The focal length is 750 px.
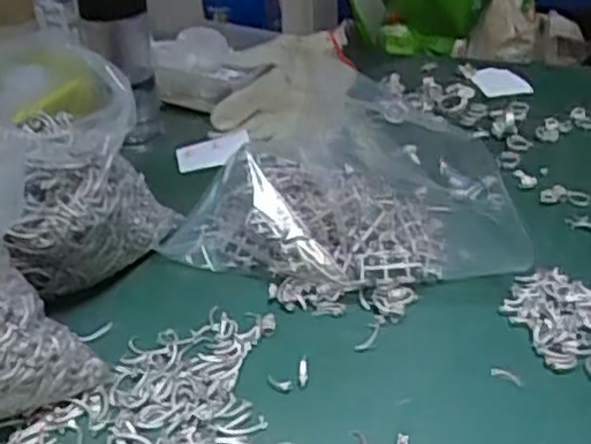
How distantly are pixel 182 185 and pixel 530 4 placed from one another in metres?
1.265

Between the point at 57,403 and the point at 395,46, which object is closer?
the point at 57,403

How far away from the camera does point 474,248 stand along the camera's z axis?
0.572 meters

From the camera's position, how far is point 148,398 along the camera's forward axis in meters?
0.472

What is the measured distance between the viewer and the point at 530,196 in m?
0.669

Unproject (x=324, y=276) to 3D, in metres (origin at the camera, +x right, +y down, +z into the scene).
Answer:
(0.021, 0.041, 0.561)

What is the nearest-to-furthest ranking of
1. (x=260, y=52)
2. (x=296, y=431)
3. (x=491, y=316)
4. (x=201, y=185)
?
(x=296, y=431), (x=491, y=316), (x=201, y=185), (x=260, y=52)

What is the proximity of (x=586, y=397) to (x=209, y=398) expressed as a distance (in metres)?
0.236

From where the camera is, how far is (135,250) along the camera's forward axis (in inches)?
23.17

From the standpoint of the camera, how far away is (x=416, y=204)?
644mm

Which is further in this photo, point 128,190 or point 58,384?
point 128,190

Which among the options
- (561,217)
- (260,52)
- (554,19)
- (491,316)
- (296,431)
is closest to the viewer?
(296,431)

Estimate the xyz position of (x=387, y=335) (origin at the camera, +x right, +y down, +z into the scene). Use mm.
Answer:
(64, 79, 525)

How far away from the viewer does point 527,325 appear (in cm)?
52.5

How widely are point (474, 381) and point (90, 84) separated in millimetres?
375

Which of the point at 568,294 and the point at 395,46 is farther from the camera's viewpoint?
the point at 395,46

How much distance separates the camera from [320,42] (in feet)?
2.721

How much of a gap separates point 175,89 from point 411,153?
286 millimetres

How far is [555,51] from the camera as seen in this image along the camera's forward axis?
1855 millimetres

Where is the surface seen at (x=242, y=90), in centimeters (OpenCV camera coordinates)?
(-5.8, -14.3, 81.5)

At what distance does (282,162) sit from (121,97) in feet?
0.545

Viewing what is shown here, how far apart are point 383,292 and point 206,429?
0.571 ft

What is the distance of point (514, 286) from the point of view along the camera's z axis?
1.811ft
